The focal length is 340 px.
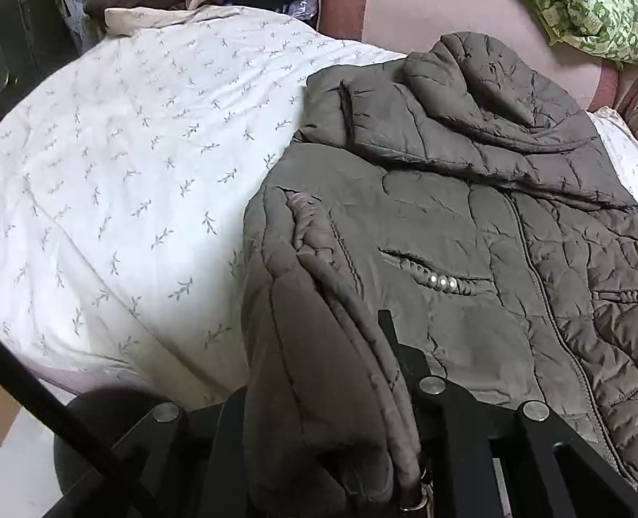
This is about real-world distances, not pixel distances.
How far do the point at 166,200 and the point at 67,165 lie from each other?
0.619ft

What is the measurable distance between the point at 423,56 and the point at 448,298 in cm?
31.9

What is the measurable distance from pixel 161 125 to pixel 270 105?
15.4 cm

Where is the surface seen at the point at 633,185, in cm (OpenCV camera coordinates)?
(59.7, -12.9, 42.5)

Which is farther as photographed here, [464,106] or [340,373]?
[464,106]

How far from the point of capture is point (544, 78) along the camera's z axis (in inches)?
15.62

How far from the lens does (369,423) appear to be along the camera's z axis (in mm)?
66

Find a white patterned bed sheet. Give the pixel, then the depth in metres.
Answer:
(122, 172), 0.337 metres

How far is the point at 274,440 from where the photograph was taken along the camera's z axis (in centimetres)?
6.6

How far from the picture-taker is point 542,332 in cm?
22.8

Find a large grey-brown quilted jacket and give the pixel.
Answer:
(491,216)

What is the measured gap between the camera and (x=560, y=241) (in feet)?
0.943

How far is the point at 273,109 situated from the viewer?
427 mm

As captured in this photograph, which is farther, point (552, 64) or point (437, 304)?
point (552, 64)

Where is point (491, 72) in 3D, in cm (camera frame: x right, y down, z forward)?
(21.8, -23.8, 34.4)

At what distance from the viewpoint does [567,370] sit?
0.211 meters

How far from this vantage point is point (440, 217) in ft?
0.954

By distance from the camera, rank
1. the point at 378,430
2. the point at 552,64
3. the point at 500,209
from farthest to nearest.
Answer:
the point at 552,64 > the point at 500,209 > the point at 378,430

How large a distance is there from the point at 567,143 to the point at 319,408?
439mm
